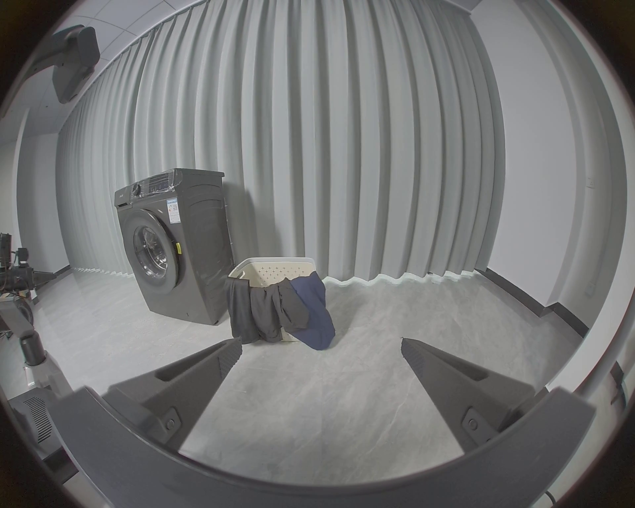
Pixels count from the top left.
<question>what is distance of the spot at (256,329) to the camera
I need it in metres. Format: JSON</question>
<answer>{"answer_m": 0.678}</answer>
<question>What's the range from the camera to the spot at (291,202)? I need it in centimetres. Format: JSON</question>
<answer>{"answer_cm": 109.9}</answer>
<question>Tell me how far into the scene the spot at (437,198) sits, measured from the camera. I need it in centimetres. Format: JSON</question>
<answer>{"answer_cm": 105.8}</answer>
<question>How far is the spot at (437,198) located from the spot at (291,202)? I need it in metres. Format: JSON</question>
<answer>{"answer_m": 1.030}</answer>
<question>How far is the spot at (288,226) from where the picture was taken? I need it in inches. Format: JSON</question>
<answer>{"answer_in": 46.1}</answer>
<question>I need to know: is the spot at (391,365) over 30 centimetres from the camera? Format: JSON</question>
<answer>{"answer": true}</answer>
